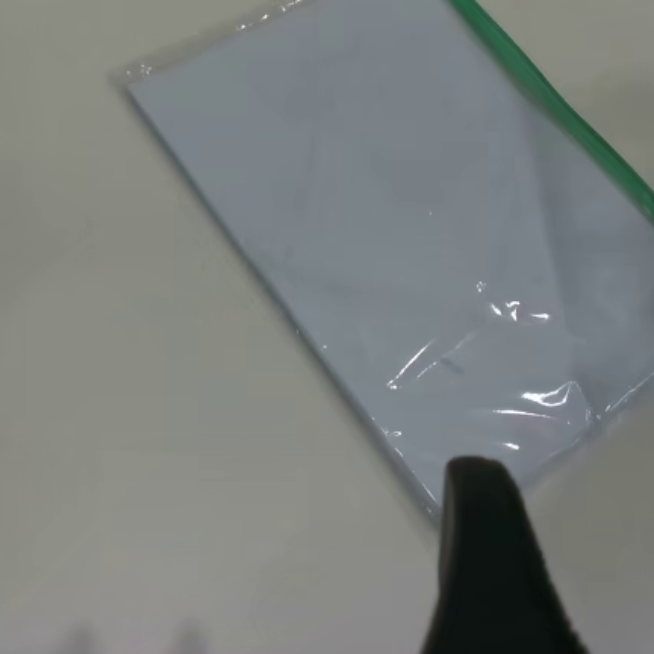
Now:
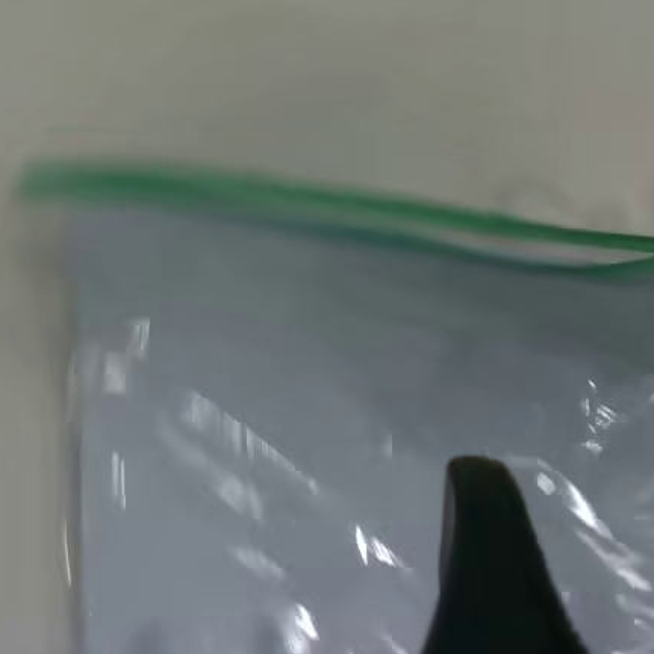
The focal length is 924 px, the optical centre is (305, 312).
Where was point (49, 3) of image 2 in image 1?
out of view
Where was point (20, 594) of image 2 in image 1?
[101, 294]
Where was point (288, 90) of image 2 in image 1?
[426, 12]
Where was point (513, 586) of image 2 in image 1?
on the gripper
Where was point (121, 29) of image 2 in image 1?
out of view
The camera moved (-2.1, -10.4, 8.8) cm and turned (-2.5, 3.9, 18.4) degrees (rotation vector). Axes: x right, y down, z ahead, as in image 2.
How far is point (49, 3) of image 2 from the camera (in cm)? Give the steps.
Same point in image 1: out of view, so can't triangulate
Depth by eye ≈ 48.1 cm
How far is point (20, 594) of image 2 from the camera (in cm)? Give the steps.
Same point in image 1: (101, 294)
Lens distortion: small
With the camera's turn undone = (101, 294) rotated by (2.5, -3.9, -18.4) degrees = (33, 330)
Parallax in y = 330 - 594 = -264 px
Pixels from centre = 330 - 312 = 18 px
Depth = (focal length × move down - pixels from centre × move ahead) / parallax = (924 × (-10.4) - 18 × 8.8) / (-264) = (-9609.6 - 158.4) / (-264) = -9768 / (-264) = 37.0 cm
